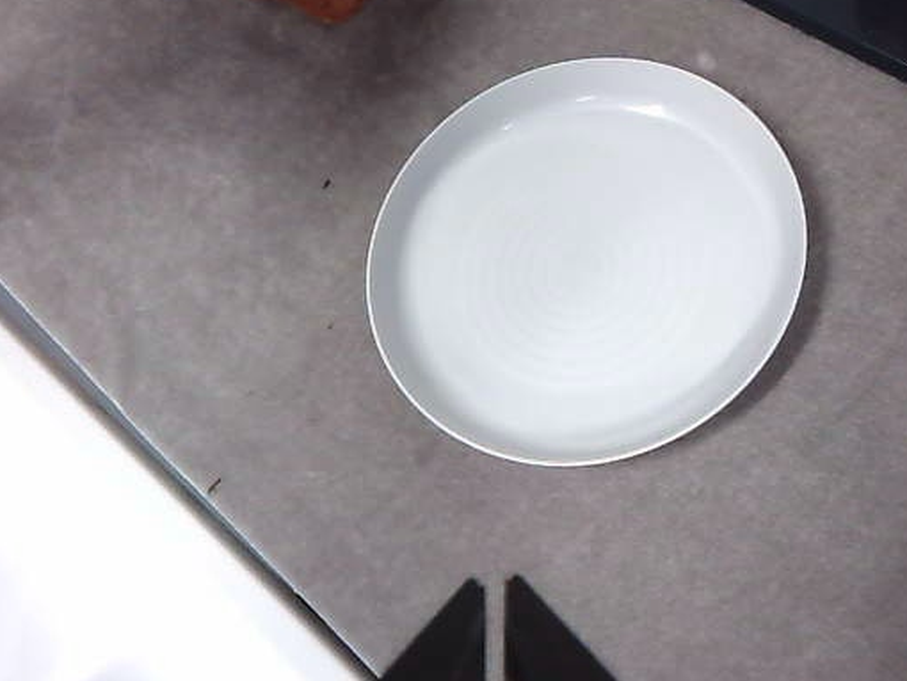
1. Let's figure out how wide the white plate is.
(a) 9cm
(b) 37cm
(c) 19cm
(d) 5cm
(c)
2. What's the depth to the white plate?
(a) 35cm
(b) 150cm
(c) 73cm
(a)
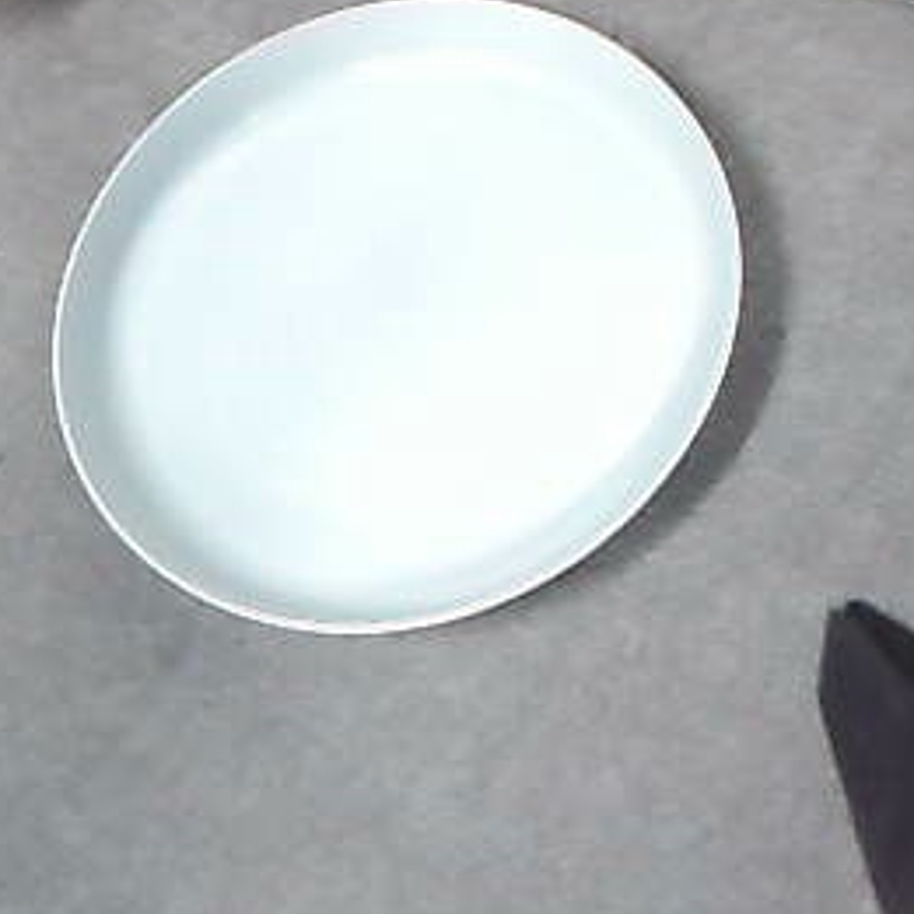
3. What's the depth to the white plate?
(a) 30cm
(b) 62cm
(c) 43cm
(c)
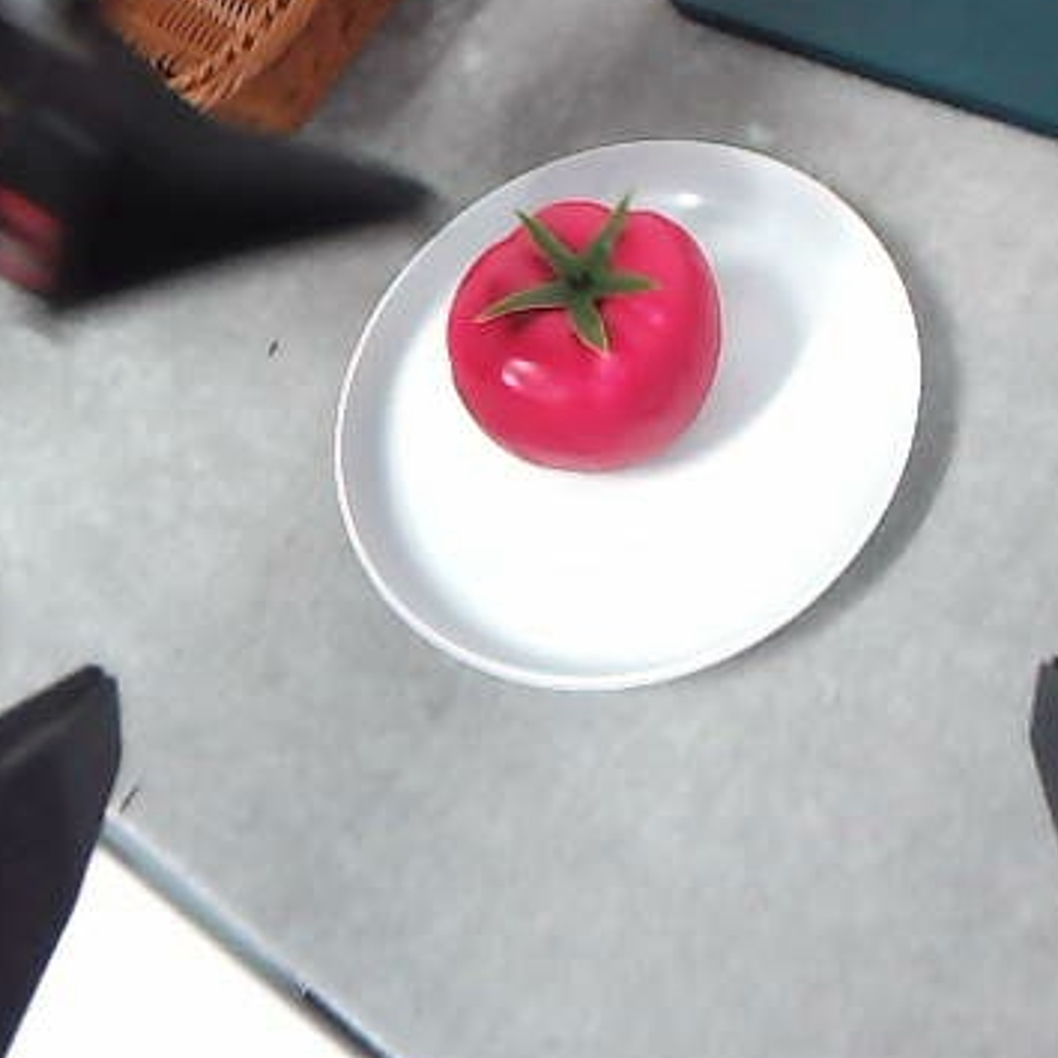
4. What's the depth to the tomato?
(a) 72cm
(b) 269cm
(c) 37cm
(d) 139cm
(c)
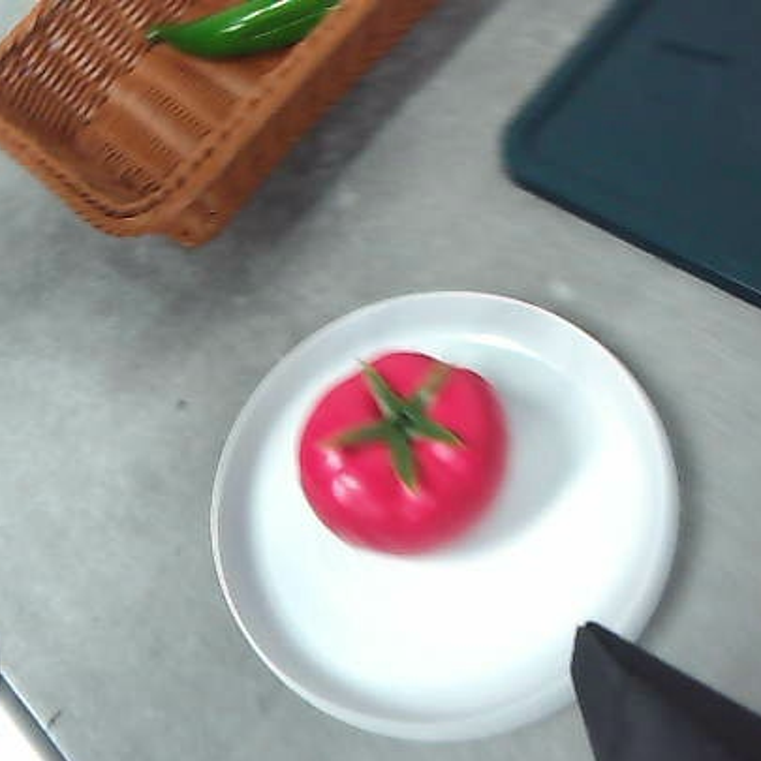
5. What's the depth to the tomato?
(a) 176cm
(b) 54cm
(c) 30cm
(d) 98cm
(c)
